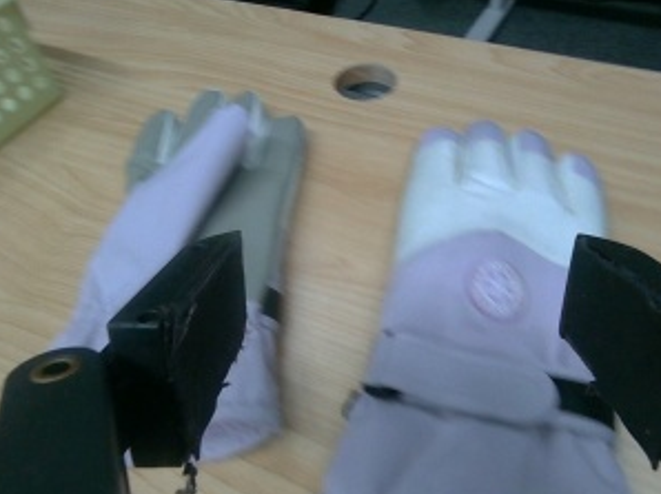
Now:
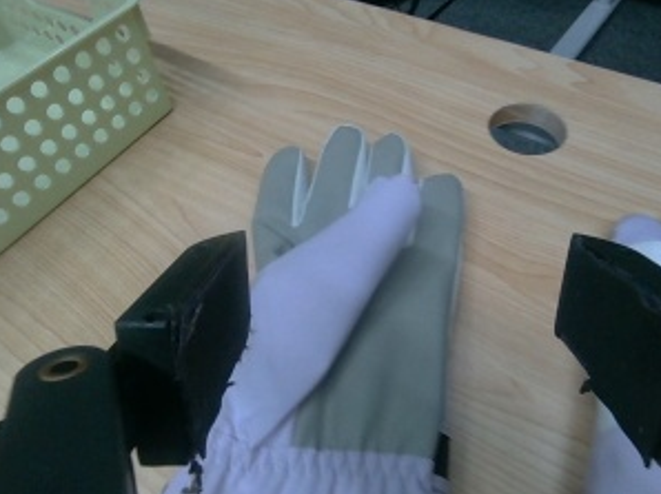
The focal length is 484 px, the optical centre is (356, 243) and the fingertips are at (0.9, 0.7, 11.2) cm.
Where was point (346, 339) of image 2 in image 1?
[194, 231]
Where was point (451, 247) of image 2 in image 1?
[286, 164]
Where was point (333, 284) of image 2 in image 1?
[182, 191]
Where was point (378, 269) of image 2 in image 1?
[214, 174]
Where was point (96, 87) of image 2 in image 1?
out of view
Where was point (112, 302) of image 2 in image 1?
[7, 245]
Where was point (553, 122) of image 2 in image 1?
[387, 76]
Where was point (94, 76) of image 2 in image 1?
out of view
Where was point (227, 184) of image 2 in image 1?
[111, 148]
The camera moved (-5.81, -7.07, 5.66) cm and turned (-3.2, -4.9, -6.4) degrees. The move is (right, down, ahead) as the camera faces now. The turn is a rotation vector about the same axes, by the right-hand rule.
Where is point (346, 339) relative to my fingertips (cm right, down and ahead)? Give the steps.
Match in image 1: (194, 231)
Lens distortion: small
Corrected for the turn = (194, 231) rotated by (3.2, 4.9, 6.4) degrees = (242, 189)
Disparity in y = 189 - 339 = -150 px
Pixels from centre = 189 - 243 = -54 px
Depth = (focal length × move down - pixels from centre × move ahead) / disparity = (484 × (-7.07) - (-54) × 5.66) / (-150) = (-3421.88 - (-305.64)) / (-150) = -3116.24 / (-150) = 20.8 cm
Right of the camera = (x - centre x) × depth / focal length = (346 - 356) × 20.8 / 484 = -0.4 cm
Down from the camera = (y - centre y) × depth / focal length = (339 - 243) × 20.8 / 484 = 4.1 cm
Offset = (right, down, depth) - fingertips = (-0.4, 4.1, 20.8) - (0.9, 0.7, 11.2) = (-1.3, 3.4, 9.6) cm
Between the fingers? no
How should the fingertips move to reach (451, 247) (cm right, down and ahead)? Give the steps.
Match in image 1: (286, 164)
Lens distortion: small
Corrected for the turn = (286, 164) rotated by (3.2, 4.9, 6.4) degrees = (338, 132)
Disparity in y = 132 - 247 = -115 px
Pixels from centre = 132 - 243 = -111 px
Depth = (focal length × move down - pixels from centre × move ahead) / disparity = (484 × (-7.07) - (-111) × 5.66) / (-115) = (-3421.88 - (-628.26)) / (-115) = -2793.62 / (-115) = 24.3 cm
Right of the camera = (x - centre x) × depth / focal length = (451 - 356) × 24.3 / 484 = 4.8 cm
Down from the camera = (y - centre y) × depth / focal length = (247 - 243) × 24.3 / 484 = 0.2 cm
Offset = (right, down, depth) - fingertips = (4.8, 0.2, 24.3) - (0.9, 0.7, 11.2) = (3.9, -0.5, 13.1) cm
Between the fingers? no
